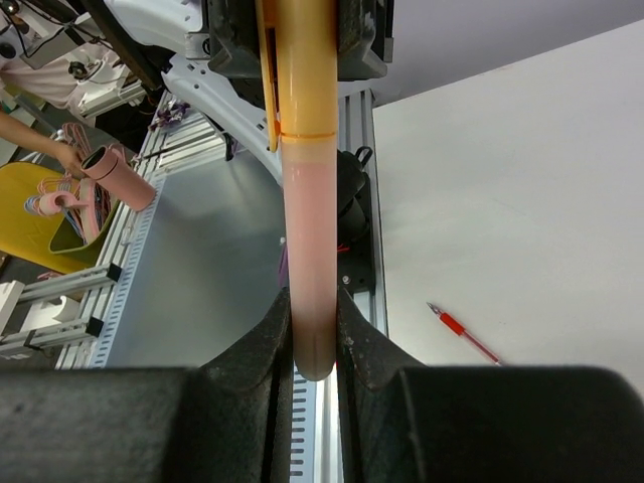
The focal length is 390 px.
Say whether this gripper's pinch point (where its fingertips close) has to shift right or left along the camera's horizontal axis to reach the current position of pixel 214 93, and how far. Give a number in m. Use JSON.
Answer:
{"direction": "left", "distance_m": 0.114}

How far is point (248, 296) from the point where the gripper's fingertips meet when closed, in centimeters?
45.5

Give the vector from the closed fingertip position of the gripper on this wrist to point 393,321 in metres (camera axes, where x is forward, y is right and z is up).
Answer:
(0.323, 0.091, -0.074)

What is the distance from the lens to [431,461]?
0.104 ft

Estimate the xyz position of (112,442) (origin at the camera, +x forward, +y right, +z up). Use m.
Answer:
(0.030, -0.016, -0.016)

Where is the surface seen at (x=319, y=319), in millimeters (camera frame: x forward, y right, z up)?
(117, 0, -23)

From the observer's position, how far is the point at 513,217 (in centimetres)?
47.8

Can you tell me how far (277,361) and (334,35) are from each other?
70mm

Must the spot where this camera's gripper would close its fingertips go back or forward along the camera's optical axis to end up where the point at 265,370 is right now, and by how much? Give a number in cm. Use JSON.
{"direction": "back", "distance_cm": 7.4}

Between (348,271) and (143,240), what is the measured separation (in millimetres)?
463

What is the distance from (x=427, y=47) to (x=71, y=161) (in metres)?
1.362

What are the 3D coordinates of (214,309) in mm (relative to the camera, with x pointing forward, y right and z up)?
(602, -161, -103)

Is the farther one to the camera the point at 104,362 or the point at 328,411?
the point at 104,362

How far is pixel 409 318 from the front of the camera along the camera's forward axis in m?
0.466

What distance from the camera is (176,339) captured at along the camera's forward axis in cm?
60.2

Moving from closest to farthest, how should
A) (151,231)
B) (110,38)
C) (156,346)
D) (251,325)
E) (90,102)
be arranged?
1. (110,38)
2. (251,325)
3. (156,346)
4. (151,231)
5. (90,102)

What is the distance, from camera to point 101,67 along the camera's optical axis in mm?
1208

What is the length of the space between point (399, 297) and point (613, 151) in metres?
0.310

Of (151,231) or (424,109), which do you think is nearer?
(424,109)

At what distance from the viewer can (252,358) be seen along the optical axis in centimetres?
8.3

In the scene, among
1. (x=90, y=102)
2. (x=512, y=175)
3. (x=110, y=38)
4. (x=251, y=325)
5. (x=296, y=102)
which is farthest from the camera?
(x=90, y=102)

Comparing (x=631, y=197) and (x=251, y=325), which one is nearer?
(x=631, y=197)

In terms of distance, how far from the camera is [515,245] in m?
0.458

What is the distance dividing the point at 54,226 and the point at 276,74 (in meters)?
1.653

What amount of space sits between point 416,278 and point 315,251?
40.5 centimetres

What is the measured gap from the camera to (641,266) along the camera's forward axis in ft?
1.286

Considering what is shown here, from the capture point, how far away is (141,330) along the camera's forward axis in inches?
25.35
